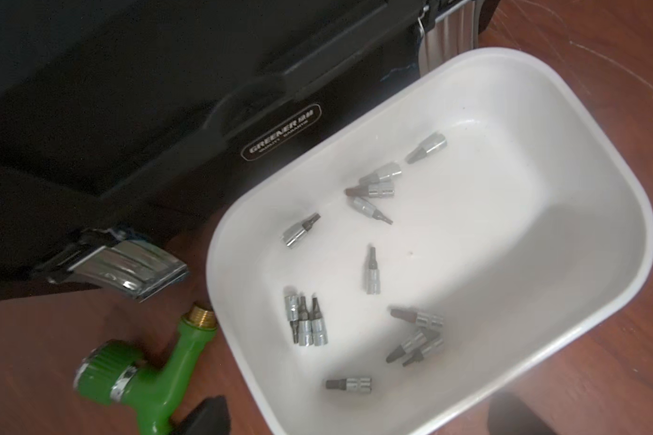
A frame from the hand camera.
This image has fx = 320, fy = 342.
Are the gripper and the white storage box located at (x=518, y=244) aligned to within 2 inches? True or false?
false
Would a move to the left bring the gripper in line with the green hose nozzle? True or false?
true
How far does the hand have to reach forward to get level with the green hose nozzle in inches?
3.9 inches
